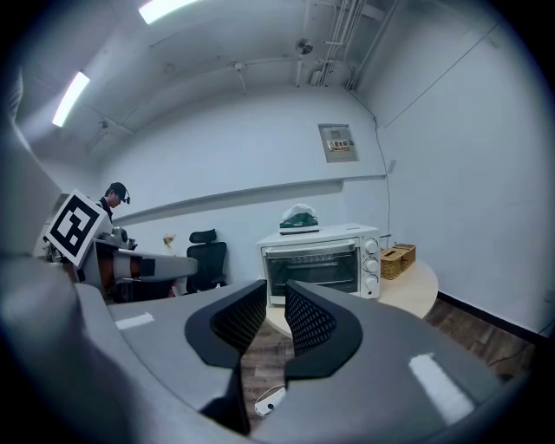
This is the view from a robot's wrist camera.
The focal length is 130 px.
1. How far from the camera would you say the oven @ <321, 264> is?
0.584 meters.
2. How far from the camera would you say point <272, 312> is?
0.425 meters.
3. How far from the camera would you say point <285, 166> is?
1.407 meters.
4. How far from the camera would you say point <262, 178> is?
1.402 meters.
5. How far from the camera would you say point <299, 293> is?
0.085 meters.
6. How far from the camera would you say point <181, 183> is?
1.405 meters.
